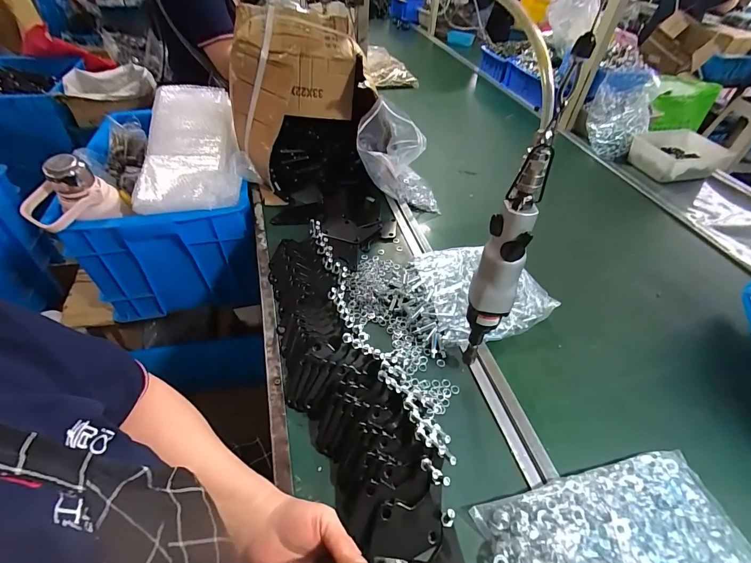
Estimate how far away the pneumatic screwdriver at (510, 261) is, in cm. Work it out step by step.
Edges: (534, 143), (473, 361)
Actual size parallel to the image plane ≈ 25.3 cm
Size in pixels = √((534 - 473)² + (361 - 143)²) = 226 px
Focal length ≈ 370 px
Depth = focal length · actual size / size in pixels = 370 · 25.3 / 226 = 41.4 cm
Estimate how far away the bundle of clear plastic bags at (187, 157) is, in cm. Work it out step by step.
Edges: (184, 84), (184, 211)
Actual size parallel to the image plane ≈ 26.1 cm
Size in pixels = 211 - 84 = 127 px
Depth = focal length · actual size / size in pixels = 370 · 26.1 / 127 = 76.0 cm
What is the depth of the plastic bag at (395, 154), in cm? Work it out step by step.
Edges: (382, 96), (402, 202)
Actual size parallel to the image plane ≈ 21.8 cm
Size in pixels = √((402 - 382)² + (202 - 96)²) = 108 px
Depth = focal length · actual size / size in pixels = 370 · 21.8 / 108 = 74.7 cm
